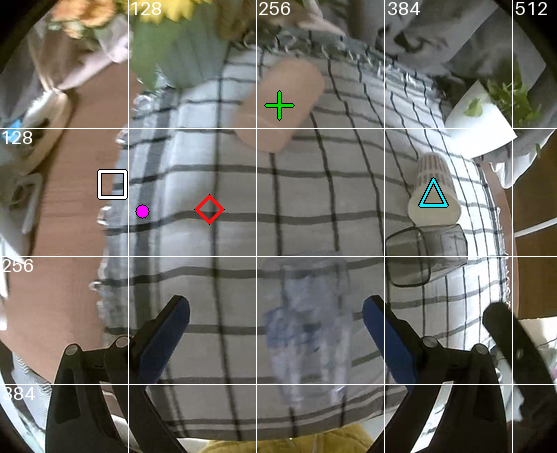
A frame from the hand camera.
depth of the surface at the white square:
18.9 cm.
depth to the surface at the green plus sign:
17.8 cm.
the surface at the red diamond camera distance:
19.6 cm.
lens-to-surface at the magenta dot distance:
18.6 cm.
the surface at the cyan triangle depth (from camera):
18.4 cm.
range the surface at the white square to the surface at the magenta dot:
6.3 cm.
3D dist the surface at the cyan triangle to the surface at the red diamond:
23.8 cm.
